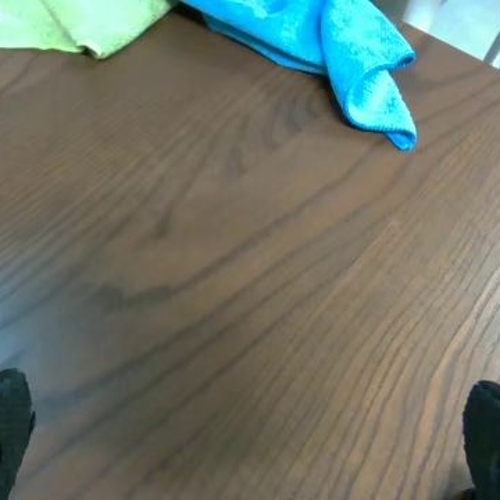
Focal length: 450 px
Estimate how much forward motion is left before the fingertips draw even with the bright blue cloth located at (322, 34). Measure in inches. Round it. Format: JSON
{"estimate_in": 13}
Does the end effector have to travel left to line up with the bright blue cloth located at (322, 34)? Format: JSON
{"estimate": false}
